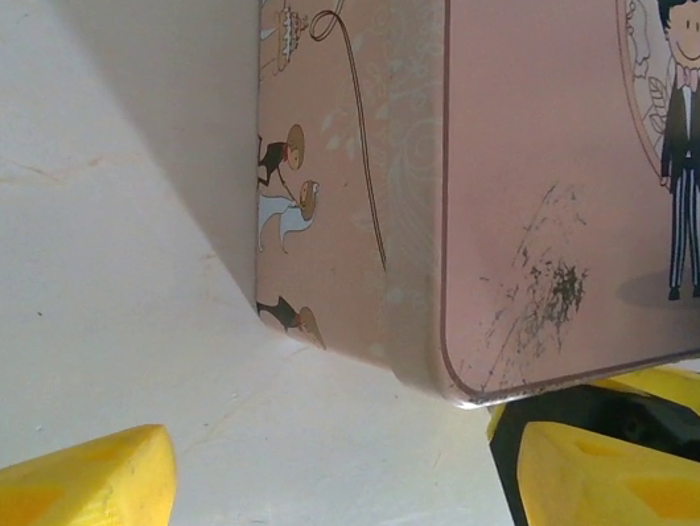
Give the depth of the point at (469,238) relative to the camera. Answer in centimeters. Close to 10.8 cm.
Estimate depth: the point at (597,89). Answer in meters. I'd say 0.131 m.
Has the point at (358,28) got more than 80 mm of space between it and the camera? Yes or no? Yes.
